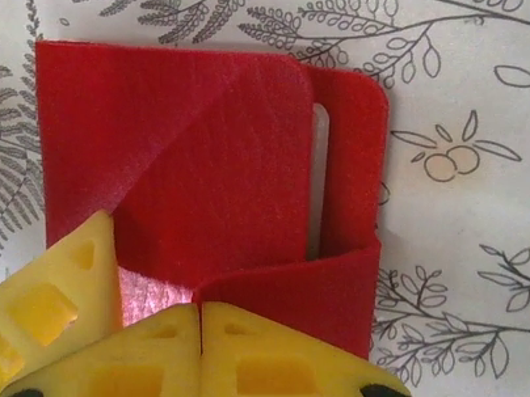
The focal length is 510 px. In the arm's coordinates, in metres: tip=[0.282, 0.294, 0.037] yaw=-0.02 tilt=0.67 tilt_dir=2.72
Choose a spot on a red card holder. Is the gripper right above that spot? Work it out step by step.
Red card holder: pixel (188, 142)
Spot straight below the gripper: (266, 276)
Error right in the picture ≈ -0.010 m
Error up in the picture ≈ 0.032 m
Picture right, in the arm's axes = (cos(yaw), sin(yaw)) = (cos(-0.02), sin(-0.02)) = (1.000, -0.020)
Picture up, in the arm's axes = (-sin(yaw), cos(yaw)) = (0.020, 1.000)
Move = error right * picture right + error up * picture up = -0.010 * (1.000, -0.020) + 0.032 * (0.020, 1.000) = (-0.009, 0.032) m
Goal = tip + move = (0.282, 0.294) + (-0.009, 0.032) = (0.273, 0.326) m
Length of the move = sqrt((-0.009)^2 + 0.032^2) = 0.033 m
Lined up (within 0.02 m)? 0.033 >= 0.02, so no
